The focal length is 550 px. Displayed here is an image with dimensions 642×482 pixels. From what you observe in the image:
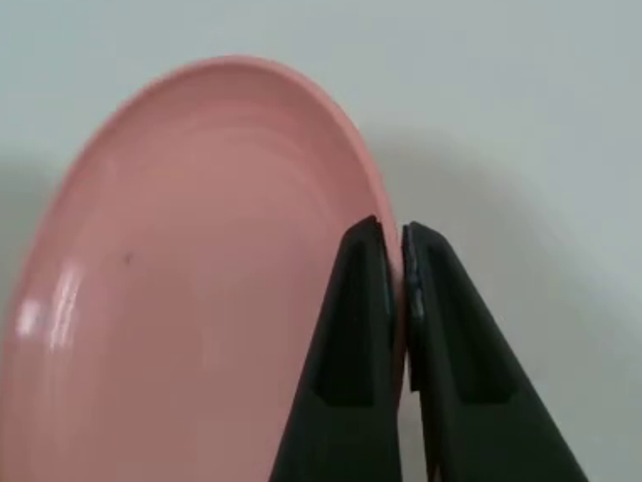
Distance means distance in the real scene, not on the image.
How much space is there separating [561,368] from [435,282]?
9.4 centimetres

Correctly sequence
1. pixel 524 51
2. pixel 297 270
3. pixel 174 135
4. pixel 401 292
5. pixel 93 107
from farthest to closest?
pixel 93 107 > pixel 524 51 > pixel 174 135 > pixel 297 270 > pixel 401 292

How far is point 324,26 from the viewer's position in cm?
28.0

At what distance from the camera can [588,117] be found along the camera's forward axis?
21.4cm

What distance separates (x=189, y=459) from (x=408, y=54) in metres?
0.194

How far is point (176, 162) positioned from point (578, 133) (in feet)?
0.498

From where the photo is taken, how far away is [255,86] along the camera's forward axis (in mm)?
164

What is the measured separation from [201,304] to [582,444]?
0.123 metres

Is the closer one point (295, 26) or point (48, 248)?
point (48, 248)

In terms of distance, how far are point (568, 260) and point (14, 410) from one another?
0.196 m

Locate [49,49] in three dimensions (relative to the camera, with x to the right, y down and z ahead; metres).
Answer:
(-0.157, -0.111, 0.333)

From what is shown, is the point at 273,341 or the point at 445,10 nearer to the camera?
the point at 273,341

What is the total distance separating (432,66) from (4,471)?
8.85 inches

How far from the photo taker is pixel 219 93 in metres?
0.174

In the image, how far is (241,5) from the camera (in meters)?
0.306

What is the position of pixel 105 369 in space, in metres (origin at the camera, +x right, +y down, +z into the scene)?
(-0.071, 0.043, 0.186)

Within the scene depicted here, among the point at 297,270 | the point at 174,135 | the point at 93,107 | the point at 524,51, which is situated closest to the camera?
the point at 297,270

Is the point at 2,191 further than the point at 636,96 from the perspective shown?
Yes

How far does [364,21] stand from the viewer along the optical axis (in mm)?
275

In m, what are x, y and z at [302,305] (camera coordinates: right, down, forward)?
(-0.005, 0.018, 0.148)

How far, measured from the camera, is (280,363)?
14.9 centimetres

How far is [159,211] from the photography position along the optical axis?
18.7 centimetres

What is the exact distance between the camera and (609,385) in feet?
0.546
